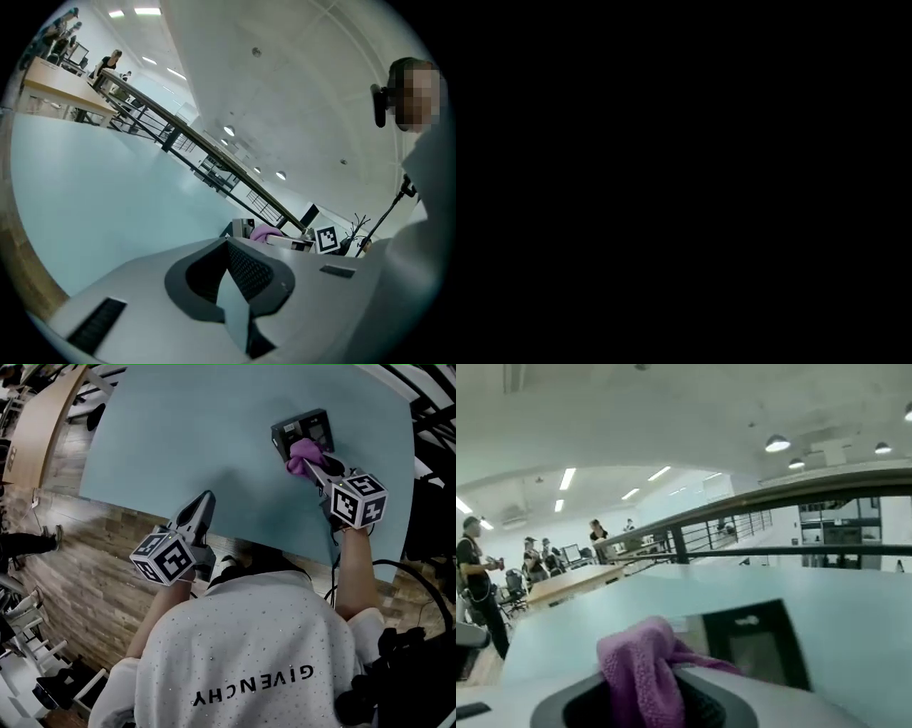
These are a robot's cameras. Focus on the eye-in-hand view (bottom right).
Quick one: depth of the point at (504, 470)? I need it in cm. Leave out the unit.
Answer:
130.7
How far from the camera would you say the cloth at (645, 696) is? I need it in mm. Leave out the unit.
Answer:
58
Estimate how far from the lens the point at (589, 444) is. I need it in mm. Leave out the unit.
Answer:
2086
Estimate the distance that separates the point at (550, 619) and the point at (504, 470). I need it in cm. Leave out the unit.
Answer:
227.3
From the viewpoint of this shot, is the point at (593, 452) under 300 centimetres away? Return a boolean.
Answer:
True
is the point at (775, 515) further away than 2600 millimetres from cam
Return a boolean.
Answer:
True
